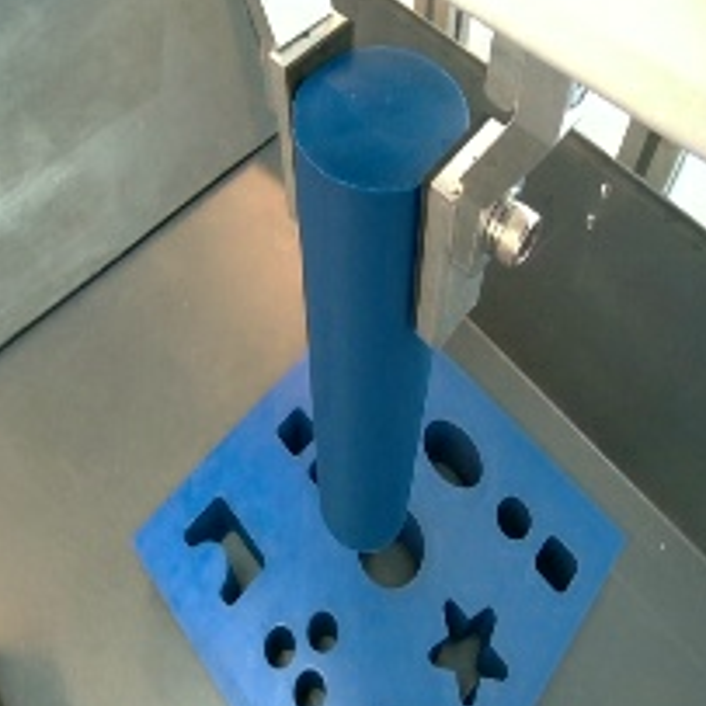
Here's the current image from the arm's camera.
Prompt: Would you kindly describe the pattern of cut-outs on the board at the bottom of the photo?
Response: The board has holes of various shapes, including a star, circles and an oval.

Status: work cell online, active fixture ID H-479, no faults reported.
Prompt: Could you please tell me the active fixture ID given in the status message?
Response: The active fixture ID is H-479.

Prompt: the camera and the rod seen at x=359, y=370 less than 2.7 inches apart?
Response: Nope

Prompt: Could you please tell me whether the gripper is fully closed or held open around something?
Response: The gripper's jaws are held apart, closed onto an object between them.

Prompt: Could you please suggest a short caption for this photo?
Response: Peg-in-hole task with shape board

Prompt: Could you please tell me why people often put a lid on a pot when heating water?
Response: A lid traps heat and steam, so the water boils sooner and less energy is wasted.

